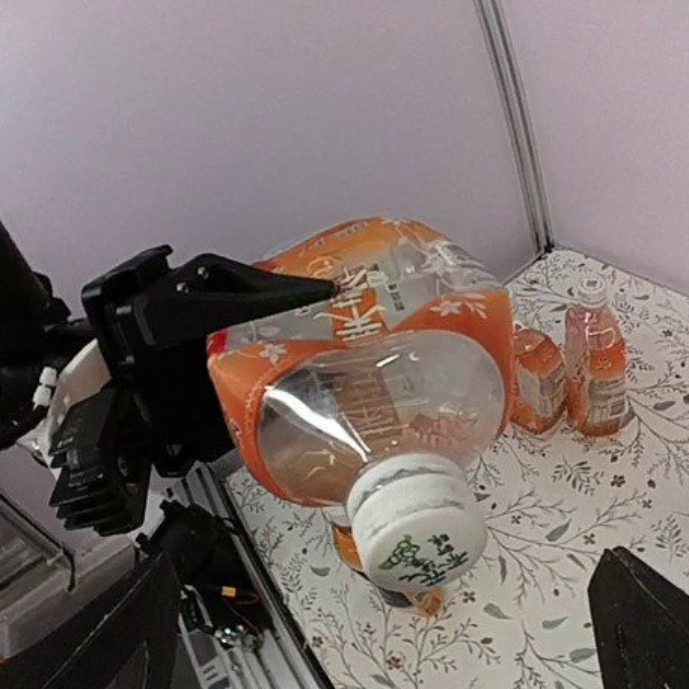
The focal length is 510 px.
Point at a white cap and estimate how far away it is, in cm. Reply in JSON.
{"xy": [413, 508], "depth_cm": 10.1}
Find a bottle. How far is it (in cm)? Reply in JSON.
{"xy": [594, 349], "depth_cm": 49.6}
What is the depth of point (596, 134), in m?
0.697
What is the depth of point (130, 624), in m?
0.072
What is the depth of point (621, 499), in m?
0.499
